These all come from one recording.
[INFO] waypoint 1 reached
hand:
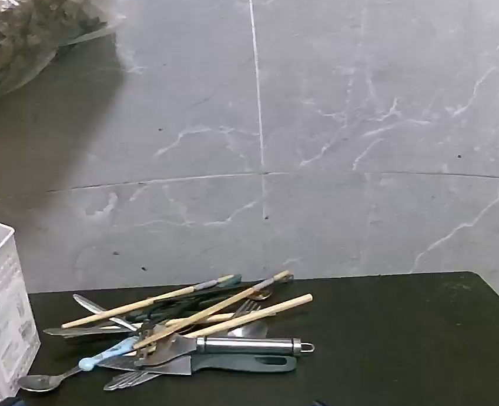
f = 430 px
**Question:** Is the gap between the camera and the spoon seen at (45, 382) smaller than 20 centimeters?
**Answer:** no

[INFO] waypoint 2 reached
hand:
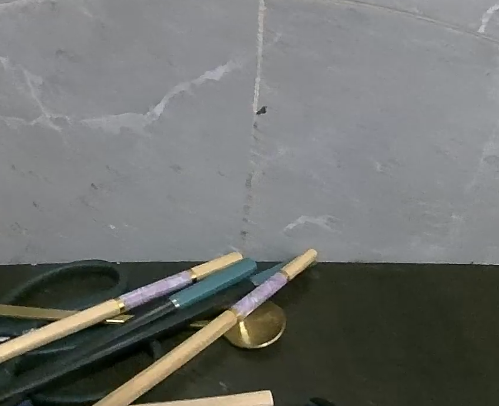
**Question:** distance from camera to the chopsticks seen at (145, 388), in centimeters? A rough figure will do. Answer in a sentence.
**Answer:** The chopsticks seen at (145, 388) sit about 15 centimeters away.

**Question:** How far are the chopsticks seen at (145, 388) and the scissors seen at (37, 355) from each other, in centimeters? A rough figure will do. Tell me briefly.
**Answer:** Best guess: 5 centimeters.

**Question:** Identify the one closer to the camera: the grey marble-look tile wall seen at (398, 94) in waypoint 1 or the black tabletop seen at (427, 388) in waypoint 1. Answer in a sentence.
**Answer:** Pretty sure it's the black tabletop.

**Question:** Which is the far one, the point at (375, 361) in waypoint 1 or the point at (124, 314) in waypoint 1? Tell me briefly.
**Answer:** Looks like the point at (124, 314) in waypoint 1.

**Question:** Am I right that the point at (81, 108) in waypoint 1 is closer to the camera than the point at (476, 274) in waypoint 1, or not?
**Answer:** yes

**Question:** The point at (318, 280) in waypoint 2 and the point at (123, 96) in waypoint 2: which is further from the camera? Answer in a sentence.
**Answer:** The point at (318, 280) in waypoint 2 is the farther one.

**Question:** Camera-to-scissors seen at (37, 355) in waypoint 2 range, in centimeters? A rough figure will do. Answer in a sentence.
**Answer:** That's 16 centimeters.

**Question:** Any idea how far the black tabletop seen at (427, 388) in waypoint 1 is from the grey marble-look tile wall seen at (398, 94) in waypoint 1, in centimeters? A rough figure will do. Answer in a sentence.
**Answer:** I'd say 33 centimeters.

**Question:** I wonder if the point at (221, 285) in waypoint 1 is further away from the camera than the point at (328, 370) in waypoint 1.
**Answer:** yes

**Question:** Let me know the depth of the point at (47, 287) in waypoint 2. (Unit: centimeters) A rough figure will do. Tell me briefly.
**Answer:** Roughly 20 centimeters.

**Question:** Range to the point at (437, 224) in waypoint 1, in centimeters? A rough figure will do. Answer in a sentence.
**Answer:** I'd estimate 55 centimeters.

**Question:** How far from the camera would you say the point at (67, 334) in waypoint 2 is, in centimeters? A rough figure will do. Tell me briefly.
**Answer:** About 16 centimeters from the camera.

